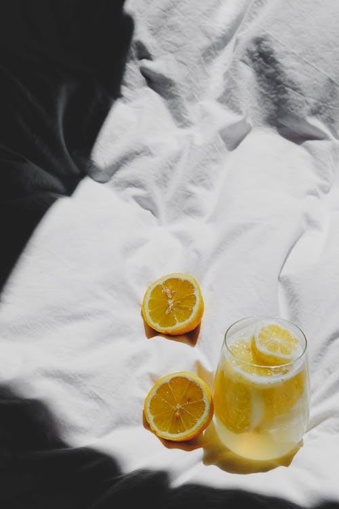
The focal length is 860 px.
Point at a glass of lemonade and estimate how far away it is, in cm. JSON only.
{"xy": [262, 388], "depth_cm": 69.1}
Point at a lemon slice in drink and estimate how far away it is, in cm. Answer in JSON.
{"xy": [274, 345], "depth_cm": 70.7}
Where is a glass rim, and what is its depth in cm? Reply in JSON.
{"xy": [266, 318], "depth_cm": 74.0}
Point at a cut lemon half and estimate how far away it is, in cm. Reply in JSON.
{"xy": [179, 406], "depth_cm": 76.5}
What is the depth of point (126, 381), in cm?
81.3
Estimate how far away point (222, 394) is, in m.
0.727
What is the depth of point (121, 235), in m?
0.959
